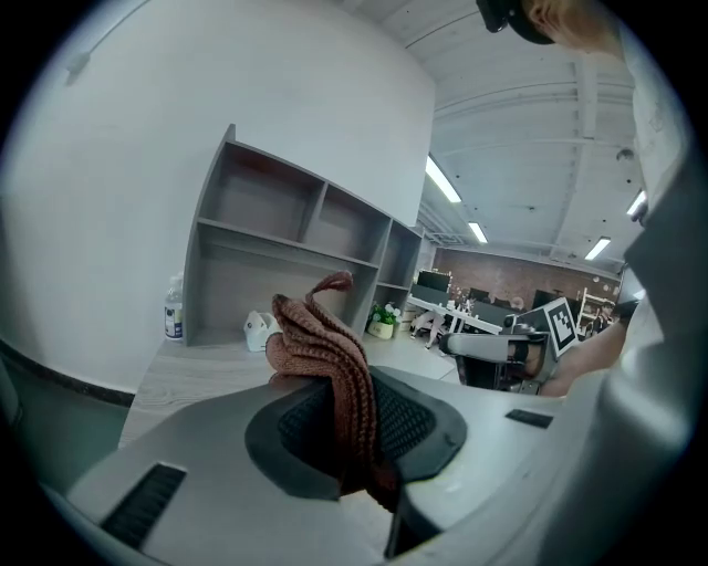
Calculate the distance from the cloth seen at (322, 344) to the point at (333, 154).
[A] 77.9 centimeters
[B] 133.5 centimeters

A

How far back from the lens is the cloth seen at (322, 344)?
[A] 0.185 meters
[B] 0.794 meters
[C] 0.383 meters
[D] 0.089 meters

D

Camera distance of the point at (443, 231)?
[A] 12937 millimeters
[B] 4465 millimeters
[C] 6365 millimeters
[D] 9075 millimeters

B

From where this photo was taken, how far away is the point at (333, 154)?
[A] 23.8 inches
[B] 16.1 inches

A

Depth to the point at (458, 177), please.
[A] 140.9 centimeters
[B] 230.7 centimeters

B

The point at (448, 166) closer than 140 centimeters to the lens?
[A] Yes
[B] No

B

